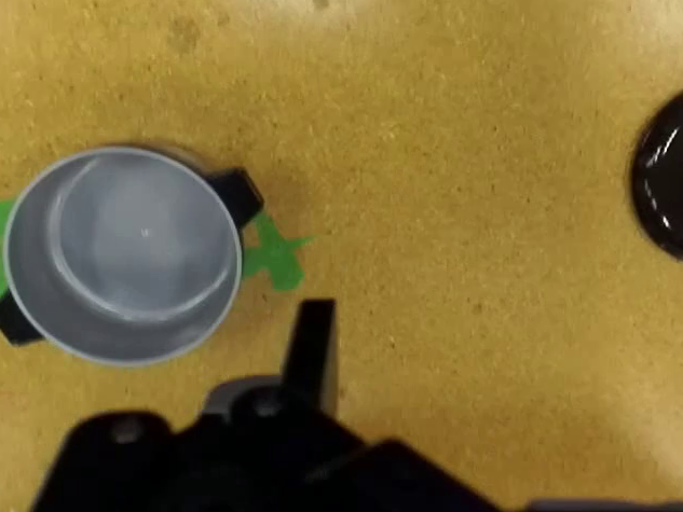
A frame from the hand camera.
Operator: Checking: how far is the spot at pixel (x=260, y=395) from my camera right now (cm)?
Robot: ~11.8 cm
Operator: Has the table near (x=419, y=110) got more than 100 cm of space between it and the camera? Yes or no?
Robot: no
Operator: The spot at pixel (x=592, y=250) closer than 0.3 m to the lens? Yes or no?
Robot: no
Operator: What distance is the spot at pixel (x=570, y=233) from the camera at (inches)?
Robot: ~20.1 in
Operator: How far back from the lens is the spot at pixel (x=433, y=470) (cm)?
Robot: ~9.4 cm
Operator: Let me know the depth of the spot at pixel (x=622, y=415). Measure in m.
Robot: ~0.545 m
